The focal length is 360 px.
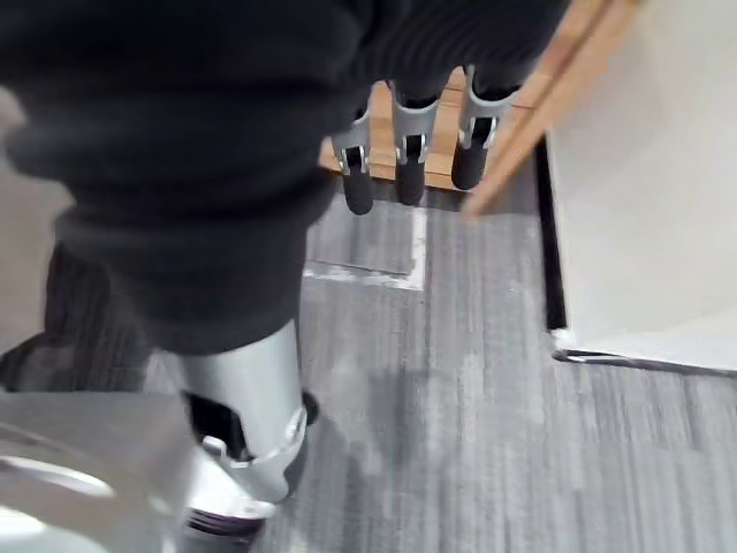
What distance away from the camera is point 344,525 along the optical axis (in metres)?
0.592

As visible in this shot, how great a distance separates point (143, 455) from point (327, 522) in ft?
1.596

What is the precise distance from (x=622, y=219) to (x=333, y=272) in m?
0.524

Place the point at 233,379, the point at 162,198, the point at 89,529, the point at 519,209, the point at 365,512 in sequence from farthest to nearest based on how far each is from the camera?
the point at 519,209, the point at 365,512, the point at 89,529, the point at 233,379, the point at 162,198

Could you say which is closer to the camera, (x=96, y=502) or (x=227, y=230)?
(x=227, y=230)

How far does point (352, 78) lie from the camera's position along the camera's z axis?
0.253ft

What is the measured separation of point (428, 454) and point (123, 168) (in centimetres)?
67.6

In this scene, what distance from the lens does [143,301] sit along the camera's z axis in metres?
0.081

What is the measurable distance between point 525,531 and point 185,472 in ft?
2.090

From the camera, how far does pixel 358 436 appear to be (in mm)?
635

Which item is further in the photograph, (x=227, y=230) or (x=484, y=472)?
(x=484, y=472)

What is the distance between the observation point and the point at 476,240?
2.567 feet

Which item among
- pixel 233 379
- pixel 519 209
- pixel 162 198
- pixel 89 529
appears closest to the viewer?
pixel 162 198

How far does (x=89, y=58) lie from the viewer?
0.158 ft

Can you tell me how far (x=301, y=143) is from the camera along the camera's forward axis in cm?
7.1

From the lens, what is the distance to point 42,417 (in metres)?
0.206

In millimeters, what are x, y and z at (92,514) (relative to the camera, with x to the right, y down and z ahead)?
(-116, 99, 162)

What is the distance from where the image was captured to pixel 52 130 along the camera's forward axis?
0.061 meters

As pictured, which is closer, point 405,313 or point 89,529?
point 89,529

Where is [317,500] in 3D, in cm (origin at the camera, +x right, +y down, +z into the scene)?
(-5.6, 33.9, 59.9)

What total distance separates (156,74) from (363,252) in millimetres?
689

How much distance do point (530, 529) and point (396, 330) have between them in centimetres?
40.3

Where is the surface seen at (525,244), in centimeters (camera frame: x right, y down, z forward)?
(38.1, -10.8, 79.6)
